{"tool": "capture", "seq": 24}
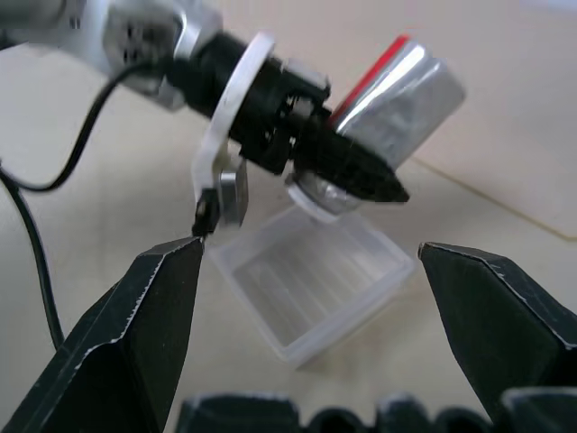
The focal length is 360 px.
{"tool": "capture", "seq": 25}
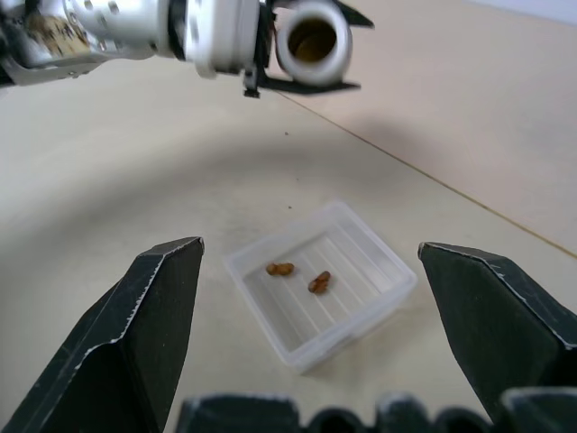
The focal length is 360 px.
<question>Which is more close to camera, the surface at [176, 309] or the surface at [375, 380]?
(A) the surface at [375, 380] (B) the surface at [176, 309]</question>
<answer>B</answer>
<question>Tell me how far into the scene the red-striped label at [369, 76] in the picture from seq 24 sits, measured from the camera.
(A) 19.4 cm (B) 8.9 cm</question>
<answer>A</answer>
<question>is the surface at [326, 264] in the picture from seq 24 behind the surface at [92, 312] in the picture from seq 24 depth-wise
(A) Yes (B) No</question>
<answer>A</answer>
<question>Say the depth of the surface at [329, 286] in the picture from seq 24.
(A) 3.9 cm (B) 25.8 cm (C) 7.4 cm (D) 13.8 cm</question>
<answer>B</answer>
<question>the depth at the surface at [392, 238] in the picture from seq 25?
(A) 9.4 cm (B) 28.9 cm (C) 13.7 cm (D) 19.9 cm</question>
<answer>B</answer>
